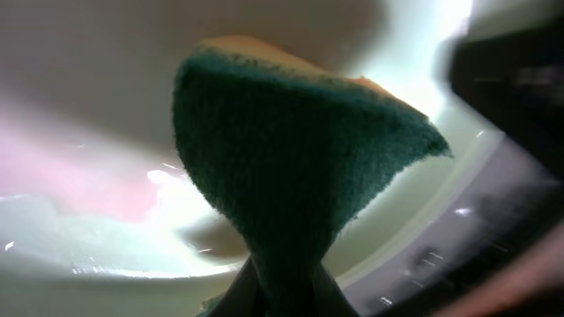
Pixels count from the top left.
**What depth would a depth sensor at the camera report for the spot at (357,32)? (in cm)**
8.2

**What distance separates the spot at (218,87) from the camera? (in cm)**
6.1

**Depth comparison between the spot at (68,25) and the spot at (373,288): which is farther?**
spot at (373,288)

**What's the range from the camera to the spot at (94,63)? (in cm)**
7.0

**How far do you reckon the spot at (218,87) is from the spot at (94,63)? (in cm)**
3.5

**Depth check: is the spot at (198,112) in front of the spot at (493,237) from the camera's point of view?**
Yep.

